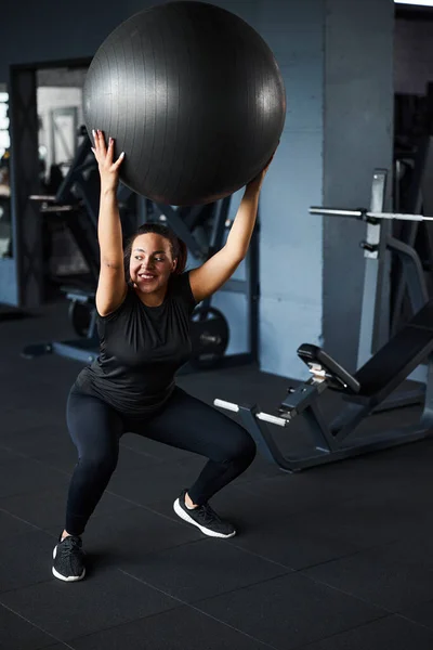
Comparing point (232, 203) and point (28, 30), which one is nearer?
point (232, 203)

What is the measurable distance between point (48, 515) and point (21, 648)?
2.80 feet

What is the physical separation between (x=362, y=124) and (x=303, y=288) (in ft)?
2.70

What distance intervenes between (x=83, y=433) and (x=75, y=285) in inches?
142

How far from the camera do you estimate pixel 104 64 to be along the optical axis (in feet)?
6.09

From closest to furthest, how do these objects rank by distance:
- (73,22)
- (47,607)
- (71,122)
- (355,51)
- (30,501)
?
(47,607) < (30,501) < (355,51) < (73,22) < (71,122)

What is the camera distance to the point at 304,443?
3.64 m

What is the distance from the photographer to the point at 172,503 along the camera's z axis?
2.99m

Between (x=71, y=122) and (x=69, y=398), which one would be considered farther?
(x=71, y=122)

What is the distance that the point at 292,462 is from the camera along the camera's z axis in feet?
10.8

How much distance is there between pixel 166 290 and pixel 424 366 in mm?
2387

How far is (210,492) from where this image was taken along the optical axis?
2.68m

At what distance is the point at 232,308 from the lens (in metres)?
5.20

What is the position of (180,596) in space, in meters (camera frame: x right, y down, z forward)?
(-0.09, 0.65, 2.30)

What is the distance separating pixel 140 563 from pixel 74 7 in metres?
4.51

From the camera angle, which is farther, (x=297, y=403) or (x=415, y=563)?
(x=297, y=403)

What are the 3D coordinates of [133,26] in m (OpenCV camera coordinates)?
(-0.16, -0.58, 1.86)

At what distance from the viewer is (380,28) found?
4.52 meters

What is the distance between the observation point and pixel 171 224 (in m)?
4.82

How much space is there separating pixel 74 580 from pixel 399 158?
10.2ft

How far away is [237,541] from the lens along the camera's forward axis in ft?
8.79

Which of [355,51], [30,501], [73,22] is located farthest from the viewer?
[73,22]

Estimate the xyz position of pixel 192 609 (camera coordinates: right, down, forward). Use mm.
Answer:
(-57, 660, 2227)
